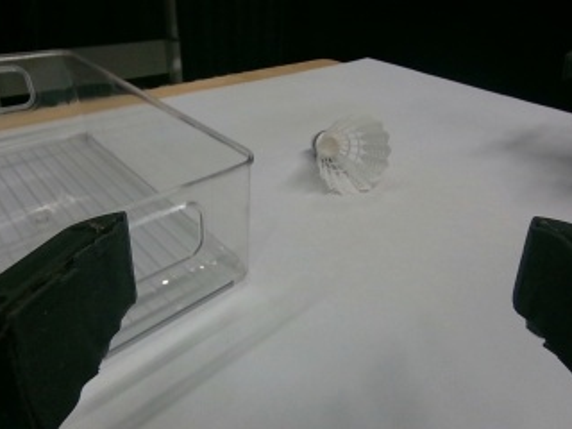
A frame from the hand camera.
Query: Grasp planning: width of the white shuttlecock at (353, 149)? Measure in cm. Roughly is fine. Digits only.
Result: 6
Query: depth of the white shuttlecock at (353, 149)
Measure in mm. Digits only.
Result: 323
